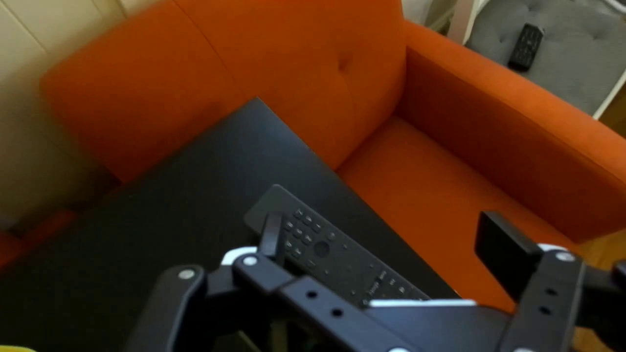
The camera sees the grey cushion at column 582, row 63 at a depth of 100.2 cm.
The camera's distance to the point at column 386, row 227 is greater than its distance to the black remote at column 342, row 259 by 4.8 cm.
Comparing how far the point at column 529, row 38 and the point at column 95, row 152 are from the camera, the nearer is the point at column 95, row 152.
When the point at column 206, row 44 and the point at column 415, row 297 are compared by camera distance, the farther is the point at column 206, row 44.
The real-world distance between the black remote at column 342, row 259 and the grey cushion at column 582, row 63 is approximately 108.7 cm.
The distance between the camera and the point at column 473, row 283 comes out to 72.0 cm.
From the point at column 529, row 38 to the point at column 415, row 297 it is 102.7 cm.
